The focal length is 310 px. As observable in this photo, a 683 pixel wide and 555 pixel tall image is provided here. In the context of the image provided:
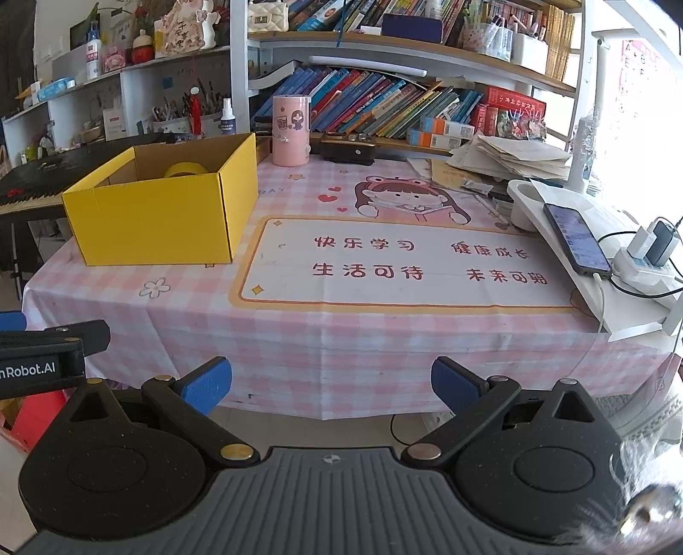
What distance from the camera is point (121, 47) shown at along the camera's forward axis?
1.991 ft

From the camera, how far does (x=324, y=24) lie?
0.621 metres

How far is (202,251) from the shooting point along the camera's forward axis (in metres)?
0.363

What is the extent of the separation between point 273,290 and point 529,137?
0.838m

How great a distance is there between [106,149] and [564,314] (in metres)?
1.130

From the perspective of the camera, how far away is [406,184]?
616 millimetres

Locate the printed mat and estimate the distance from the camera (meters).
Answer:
(410, 265), 0.390 meters

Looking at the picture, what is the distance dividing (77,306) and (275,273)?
27.7 centimetres

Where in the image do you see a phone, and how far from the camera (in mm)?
[576,239], 355 mm

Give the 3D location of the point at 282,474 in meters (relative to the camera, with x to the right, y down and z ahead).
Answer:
(-0.008, 0.035, 0.050)

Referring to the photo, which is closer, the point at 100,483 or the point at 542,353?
the point at 100,483

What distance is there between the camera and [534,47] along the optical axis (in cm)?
51.1

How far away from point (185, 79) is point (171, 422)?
3.905 feet

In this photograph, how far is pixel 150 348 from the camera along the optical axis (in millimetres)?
352

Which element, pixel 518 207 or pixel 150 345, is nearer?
pixel 150 345

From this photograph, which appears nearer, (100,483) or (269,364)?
(100,483)

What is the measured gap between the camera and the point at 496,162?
0.638 metres

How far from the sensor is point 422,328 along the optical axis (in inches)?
12.13

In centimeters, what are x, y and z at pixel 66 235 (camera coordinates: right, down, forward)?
(-107.8, -20.0, 97.2)
